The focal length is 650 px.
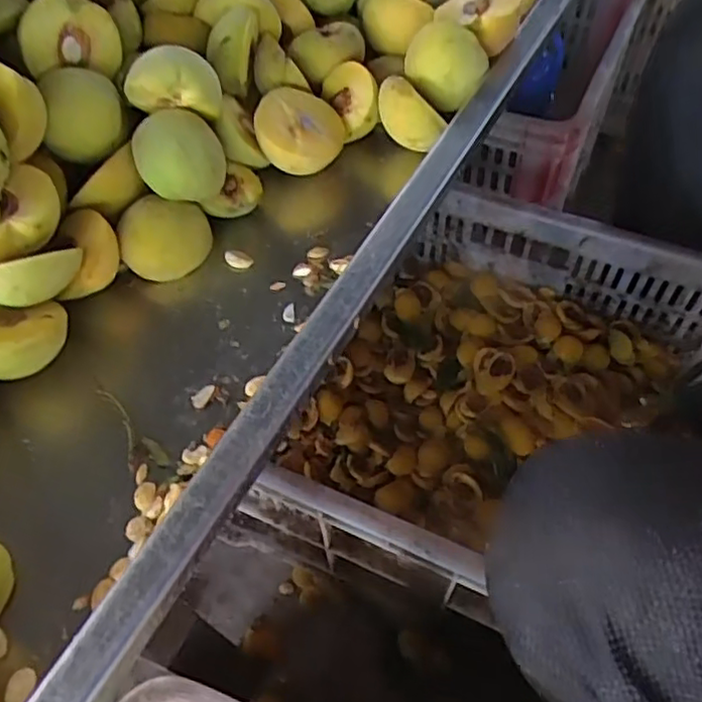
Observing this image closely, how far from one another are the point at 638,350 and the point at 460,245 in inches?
8.31

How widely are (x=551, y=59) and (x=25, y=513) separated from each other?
66.7 centimetres

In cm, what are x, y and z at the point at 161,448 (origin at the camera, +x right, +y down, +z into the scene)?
(-10.6, 5.5, 36.8)

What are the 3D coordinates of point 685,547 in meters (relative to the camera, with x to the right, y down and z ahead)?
(0.137, 0.080, 0.268)

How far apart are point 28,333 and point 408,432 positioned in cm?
37.0

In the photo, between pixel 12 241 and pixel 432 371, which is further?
pixel 432 371

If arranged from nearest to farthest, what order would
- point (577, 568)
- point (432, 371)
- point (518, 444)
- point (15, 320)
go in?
point (577, 568), point (15, 320), point (518, 444), point (432, 371)

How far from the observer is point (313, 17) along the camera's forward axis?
1.802 ft

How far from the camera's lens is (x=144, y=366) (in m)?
0.422

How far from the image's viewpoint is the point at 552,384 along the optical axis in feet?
2.008

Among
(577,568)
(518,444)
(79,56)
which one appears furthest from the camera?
(518,444)

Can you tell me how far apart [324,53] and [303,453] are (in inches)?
13.82

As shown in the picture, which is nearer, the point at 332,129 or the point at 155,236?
the point at 155,236

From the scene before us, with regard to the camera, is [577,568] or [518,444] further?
[518,444]

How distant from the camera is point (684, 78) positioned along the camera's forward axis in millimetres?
484

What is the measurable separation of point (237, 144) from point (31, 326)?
0.193m

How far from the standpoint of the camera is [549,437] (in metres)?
0.593

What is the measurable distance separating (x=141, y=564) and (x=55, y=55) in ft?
1.138

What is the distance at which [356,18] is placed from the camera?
0.575 metres

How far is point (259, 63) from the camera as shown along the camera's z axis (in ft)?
1.662

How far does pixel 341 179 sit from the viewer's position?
51.0 cm

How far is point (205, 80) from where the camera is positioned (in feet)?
1.404

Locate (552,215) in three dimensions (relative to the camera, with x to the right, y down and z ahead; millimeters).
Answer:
(193, -130, 628)
